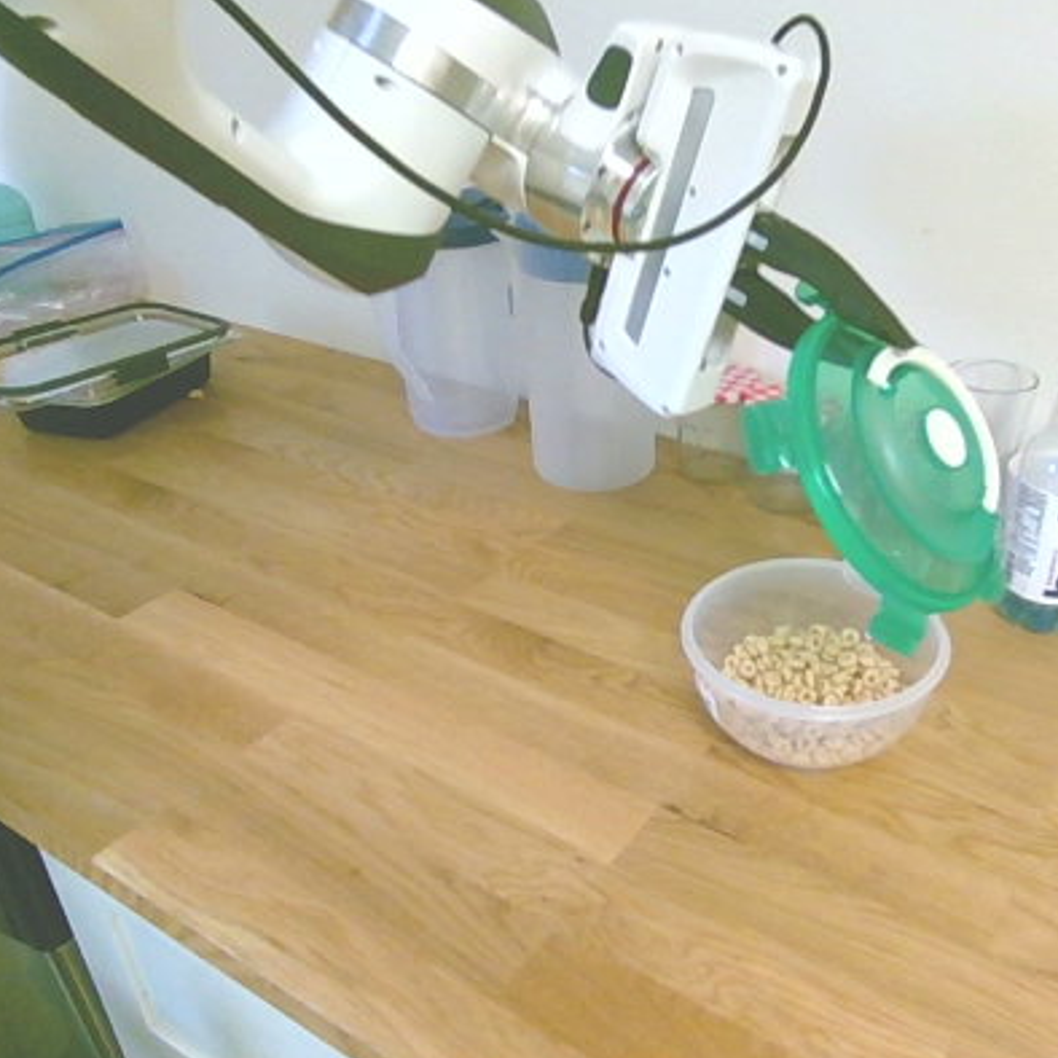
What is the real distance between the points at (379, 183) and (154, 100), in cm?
12.3
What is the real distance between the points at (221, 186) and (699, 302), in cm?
23.1
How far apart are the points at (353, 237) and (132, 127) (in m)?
0.122
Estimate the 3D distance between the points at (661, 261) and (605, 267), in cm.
5.4
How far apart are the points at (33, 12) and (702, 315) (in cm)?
31.0
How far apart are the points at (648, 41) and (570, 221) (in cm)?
9.8
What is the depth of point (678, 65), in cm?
50.6
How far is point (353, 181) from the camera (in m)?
0.499
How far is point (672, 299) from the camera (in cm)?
55.4
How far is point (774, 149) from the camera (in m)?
0.515
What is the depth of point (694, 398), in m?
0.585
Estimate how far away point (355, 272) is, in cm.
51.9
